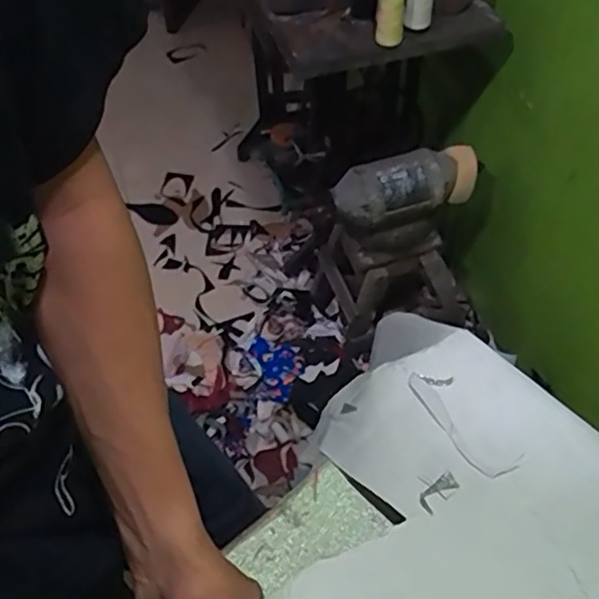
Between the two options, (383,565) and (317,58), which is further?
(317,58)

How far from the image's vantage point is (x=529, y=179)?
122.3 centimetres

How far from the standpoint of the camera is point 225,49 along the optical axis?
226.5 centimetres

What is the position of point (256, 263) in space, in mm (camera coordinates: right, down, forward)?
(-119, -100, 1777)

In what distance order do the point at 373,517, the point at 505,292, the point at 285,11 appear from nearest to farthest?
1. the point at 373,517
2. the point at 285,11
3. the point at 505,292

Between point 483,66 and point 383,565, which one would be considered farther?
point 483,66

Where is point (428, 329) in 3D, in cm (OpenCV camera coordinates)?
(16.5, 3.9, 80.5)

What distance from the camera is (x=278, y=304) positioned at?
5.504 feet

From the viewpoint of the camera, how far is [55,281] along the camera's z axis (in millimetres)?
400

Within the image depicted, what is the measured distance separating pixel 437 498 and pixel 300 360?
1022 mm

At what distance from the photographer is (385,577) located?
1.684 ft

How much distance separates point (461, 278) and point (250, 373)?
1.868 ft

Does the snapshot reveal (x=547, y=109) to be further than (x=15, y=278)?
Yes

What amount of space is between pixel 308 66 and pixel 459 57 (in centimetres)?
42.4

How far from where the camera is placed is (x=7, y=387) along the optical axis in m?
0.38

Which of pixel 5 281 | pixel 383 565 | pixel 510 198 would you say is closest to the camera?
pixel 5 281

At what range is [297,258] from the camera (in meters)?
1.77

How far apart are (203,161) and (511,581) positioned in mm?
1698

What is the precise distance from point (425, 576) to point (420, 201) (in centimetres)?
81.4

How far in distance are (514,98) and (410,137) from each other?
326 millimetres

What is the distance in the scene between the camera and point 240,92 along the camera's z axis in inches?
87.48

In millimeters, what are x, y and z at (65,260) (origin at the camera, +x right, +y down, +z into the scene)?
(-147, -25, 399)

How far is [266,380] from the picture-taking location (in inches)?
60.12
